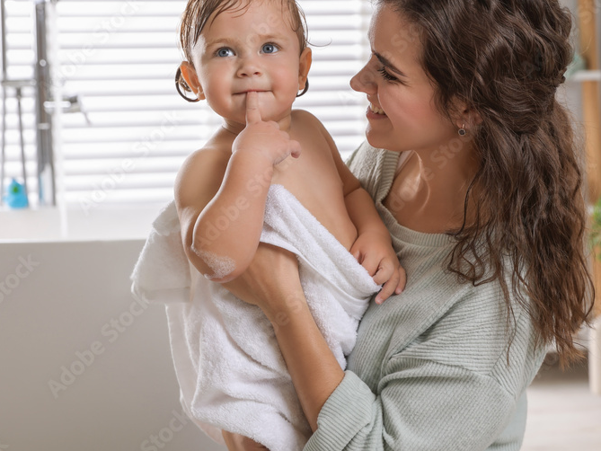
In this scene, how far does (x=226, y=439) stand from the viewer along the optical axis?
1.14m

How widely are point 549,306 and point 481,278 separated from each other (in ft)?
0.34

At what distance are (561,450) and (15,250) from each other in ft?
6.60

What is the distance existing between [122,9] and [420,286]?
252 cm

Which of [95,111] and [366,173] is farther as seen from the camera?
[95,111]

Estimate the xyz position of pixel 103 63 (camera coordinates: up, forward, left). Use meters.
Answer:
(0.67, 3.24, 0.82)

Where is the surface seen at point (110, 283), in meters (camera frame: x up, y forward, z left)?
(-0.11, 1.57, 0.38)

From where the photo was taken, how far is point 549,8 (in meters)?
1.05

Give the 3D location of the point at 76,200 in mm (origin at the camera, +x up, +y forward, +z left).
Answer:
(105, 3303, 940)

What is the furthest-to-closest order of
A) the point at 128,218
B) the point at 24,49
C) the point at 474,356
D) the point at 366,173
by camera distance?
the point at 24,49, the point at 128,218, the point at 366,173, the point at 474,356

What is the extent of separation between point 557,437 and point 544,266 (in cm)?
200

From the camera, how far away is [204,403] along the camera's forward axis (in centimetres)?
108

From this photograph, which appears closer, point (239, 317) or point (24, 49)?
point (239, 317)

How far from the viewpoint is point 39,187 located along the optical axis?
2809 millimetres

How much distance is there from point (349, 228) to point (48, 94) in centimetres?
185

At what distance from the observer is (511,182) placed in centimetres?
104

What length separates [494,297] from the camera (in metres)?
1.03

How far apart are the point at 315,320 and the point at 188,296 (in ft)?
0.70

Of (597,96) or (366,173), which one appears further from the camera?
(597,96)

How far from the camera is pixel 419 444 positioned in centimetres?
100

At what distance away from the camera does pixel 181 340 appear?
1.23 meters

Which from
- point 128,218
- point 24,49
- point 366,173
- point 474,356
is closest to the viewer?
point 474,356

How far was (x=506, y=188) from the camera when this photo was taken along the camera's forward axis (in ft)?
3.42
